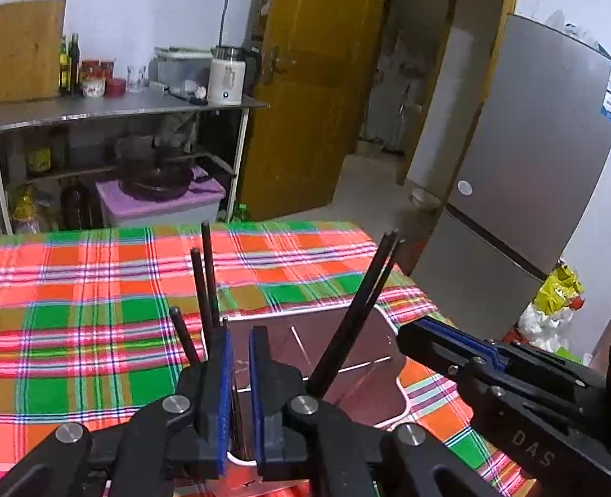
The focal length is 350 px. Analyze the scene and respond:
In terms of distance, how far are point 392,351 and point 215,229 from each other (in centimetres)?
38.6

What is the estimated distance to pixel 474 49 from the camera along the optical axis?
2.270 m

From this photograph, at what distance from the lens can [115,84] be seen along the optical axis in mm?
1155

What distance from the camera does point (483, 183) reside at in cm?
109.7

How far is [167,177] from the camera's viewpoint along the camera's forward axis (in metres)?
1.349

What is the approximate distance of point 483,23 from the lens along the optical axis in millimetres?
2111

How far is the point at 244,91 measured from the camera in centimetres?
141.7

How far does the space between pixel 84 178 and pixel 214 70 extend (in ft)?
2.454

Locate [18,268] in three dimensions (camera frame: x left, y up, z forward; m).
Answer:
(0.395, -0.030, 0.359)

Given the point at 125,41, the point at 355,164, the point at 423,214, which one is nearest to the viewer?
the point at 125,41

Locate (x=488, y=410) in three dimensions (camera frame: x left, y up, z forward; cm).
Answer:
(-7.5, -6.2, 11.2)

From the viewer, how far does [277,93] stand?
152.8 cm

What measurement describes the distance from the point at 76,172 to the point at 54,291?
114.4 centimetres

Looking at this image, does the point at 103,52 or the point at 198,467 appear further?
the point at 103,52

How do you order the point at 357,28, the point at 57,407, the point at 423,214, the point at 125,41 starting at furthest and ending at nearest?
the point at 423,214, the point at 357,28, the point at 125,41, the point at 57,407

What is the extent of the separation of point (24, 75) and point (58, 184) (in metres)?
0.534

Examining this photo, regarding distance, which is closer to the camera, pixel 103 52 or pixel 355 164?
pixel 103 52

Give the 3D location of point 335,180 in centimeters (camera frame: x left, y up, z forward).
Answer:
(-20.6, 45.5, 230.7)

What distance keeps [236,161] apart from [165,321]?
123.6 centimetres

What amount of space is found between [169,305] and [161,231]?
18.3cm

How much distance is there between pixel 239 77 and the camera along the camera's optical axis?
48.63 inches

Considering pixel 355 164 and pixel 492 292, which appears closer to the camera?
pixel 492 292

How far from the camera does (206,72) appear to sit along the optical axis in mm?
1296
